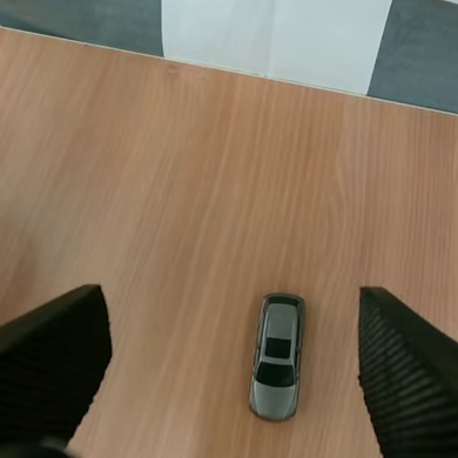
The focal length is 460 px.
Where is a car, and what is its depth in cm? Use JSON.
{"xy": [275, 382], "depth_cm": 24.2}
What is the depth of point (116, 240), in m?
0.288
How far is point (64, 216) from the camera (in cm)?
29.2
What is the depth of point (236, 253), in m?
0.289
